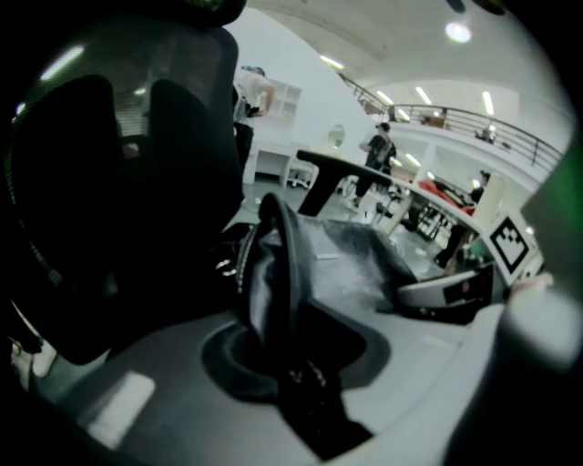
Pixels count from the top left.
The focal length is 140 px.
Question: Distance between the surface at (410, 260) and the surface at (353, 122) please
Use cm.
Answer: 316.7 centimetres

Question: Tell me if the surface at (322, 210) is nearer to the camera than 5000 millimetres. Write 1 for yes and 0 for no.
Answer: 1

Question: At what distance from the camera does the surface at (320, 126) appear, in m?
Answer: 2.392 metres

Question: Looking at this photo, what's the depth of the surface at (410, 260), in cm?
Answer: 149.7 centimetres

